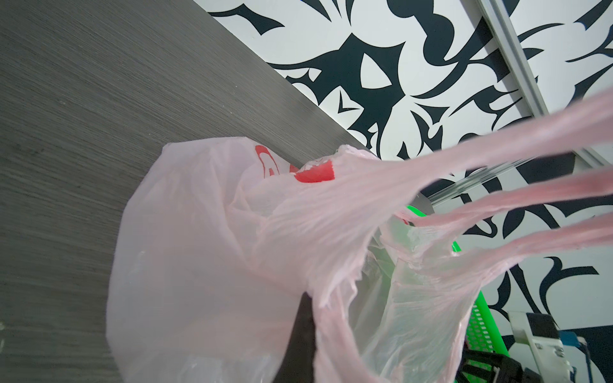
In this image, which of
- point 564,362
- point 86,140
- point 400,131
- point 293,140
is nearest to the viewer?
point 86,140

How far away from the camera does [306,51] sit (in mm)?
544

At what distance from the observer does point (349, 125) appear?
0.719 meters

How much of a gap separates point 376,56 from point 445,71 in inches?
8.17

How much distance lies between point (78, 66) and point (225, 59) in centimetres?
23.8

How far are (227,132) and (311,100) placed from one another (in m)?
0.370

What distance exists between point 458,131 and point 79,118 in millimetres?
924

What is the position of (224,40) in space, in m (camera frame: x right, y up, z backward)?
(-0.186, 0.290, -0.459)

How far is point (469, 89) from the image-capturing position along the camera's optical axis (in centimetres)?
63.8

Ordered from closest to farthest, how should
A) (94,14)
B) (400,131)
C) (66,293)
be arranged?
(66,293), (94,14), (400,131)

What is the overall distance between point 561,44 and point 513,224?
0.504 meters

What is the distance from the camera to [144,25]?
0.330 m

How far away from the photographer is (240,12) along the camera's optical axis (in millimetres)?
479

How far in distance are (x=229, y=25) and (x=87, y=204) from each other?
1.553 ft

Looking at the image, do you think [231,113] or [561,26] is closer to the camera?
[231,113]

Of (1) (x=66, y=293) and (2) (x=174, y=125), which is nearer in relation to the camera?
(1) (x=66, y=293)

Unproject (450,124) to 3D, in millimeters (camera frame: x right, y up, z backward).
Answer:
(472, 190, -728)

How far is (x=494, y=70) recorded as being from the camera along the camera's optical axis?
594mm

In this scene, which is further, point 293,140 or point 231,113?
point 293,140

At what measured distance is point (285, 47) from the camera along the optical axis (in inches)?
21.01

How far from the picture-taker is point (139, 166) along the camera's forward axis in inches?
9.15

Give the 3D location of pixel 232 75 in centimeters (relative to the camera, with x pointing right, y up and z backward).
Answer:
(-15.6, 20.1, -42.1)

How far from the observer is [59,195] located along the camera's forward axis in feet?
0.593
